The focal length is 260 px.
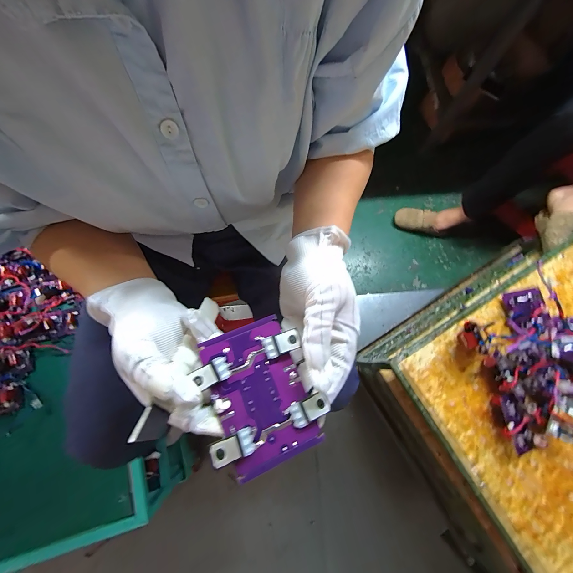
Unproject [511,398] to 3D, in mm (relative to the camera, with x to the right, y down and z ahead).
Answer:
(427, 212, 489)

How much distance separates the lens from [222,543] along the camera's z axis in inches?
35.08

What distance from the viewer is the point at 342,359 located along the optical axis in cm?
20.2

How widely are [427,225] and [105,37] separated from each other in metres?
1.161

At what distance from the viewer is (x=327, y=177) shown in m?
0.276

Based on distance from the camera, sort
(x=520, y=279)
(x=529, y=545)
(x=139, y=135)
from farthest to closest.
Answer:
(x=520, y=279)
(x=529, y=545)
(x=139, y=135)

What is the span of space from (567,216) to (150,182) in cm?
99.6

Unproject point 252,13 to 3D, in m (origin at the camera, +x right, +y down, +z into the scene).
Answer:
(-0.020, -0.163, 0.154)

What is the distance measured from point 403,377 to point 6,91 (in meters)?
0.630

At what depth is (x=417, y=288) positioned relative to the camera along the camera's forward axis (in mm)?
1074

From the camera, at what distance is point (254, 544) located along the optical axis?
88.9 cm

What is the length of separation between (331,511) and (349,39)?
1.163 meters

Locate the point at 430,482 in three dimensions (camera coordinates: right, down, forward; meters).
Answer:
(0.395, 0.535, 0.706)

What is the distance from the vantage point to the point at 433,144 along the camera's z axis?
1.184 metres

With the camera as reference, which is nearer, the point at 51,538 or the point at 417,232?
the point at 51,538

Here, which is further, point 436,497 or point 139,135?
point 436,497

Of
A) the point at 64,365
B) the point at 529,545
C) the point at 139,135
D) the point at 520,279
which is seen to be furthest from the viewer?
the point at 64,365

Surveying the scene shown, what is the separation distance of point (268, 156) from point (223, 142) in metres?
0.041

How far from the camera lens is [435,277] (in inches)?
42.45

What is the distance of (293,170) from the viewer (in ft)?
0.973

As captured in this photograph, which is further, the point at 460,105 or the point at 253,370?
the point at 460,105

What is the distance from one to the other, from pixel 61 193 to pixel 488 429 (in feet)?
2.417

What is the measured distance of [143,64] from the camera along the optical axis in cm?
16.7
